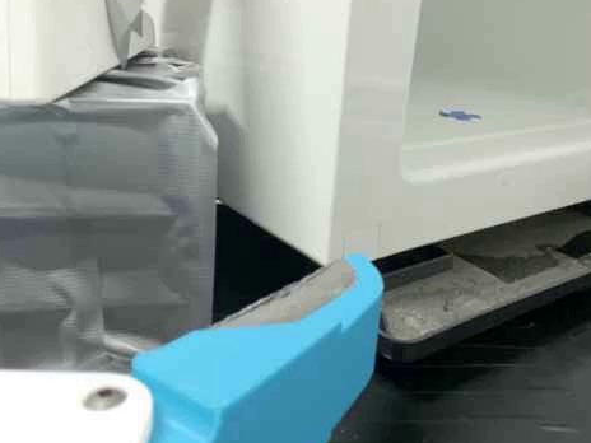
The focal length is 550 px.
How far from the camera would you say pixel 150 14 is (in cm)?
30.5

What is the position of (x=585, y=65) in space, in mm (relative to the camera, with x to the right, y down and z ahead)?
(211, -115, 409)

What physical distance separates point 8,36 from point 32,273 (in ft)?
0.27

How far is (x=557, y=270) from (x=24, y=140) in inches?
9.68

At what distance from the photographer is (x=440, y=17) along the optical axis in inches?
20.09

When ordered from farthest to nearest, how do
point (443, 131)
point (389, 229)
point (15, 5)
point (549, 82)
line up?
point (549, 82) > point (443, 131) > point (389, 229) > point (15, 5)

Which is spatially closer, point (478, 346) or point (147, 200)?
point (147, 200)

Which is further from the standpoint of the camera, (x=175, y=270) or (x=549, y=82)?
(x=549, y=82)

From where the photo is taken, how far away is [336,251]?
220 millimetres

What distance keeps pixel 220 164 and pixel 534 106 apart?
0.806 ft

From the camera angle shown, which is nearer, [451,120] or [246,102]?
[246,102]

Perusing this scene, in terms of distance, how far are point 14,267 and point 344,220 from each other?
4.75 inches

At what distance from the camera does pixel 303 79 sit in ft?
0.68

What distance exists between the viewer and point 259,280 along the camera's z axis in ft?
0.91

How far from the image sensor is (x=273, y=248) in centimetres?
30.4

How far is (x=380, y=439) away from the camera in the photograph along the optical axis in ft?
0.64

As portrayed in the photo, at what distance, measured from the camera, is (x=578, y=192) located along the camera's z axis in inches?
12.03

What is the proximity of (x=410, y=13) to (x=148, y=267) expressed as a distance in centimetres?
13.2

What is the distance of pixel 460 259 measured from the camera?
0.28 meters

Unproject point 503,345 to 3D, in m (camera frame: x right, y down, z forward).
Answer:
(0.090, 0.054, 0.247)

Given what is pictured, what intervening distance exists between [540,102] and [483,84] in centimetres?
7.3

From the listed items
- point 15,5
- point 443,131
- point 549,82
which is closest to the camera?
point 15,5

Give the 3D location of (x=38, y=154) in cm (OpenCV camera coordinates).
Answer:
(-8.4, -2.2, 18.1)
